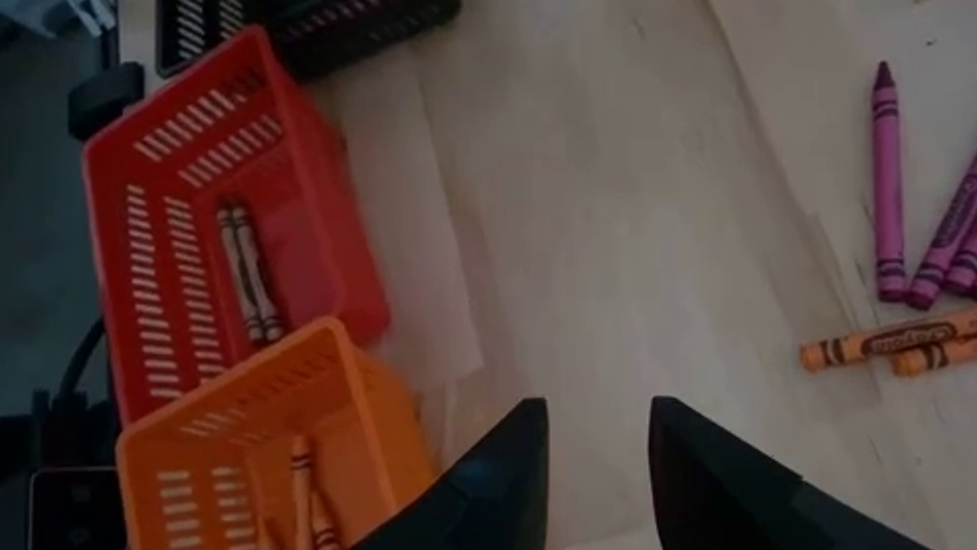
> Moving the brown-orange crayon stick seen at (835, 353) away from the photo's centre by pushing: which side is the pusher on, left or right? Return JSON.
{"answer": "left"}
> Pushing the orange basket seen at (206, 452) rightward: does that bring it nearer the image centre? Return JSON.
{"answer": "yes"}
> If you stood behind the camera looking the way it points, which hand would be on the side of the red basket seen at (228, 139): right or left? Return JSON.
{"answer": "left"}
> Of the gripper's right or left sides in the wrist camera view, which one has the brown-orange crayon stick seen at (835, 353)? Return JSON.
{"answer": "right"}
